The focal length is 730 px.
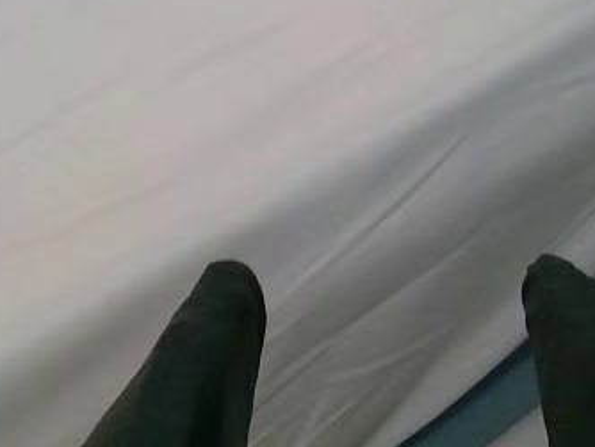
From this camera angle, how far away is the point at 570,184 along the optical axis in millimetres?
282

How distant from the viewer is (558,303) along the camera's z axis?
93mm

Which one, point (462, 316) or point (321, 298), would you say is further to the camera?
point (462, 316)

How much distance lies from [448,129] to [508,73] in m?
0.033

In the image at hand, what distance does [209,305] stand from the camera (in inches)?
3.56

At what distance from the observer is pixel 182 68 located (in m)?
0.267

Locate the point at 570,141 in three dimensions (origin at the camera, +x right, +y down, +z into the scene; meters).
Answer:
(0.103, -0.031, 0.270)

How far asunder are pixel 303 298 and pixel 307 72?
0.081 metres

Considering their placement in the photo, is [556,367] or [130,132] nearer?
[556,367]

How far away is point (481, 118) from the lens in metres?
0.253

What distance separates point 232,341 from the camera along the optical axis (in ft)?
0.273

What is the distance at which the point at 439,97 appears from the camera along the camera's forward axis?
0.251m

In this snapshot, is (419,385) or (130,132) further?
(419,385)

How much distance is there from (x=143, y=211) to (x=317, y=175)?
0.184ft

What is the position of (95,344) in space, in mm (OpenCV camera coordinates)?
(-58, 35, 214)

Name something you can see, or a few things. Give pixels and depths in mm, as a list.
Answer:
- sheet (114, 79): 267 mm

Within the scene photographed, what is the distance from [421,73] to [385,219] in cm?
5.5

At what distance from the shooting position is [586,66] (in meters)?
0.265
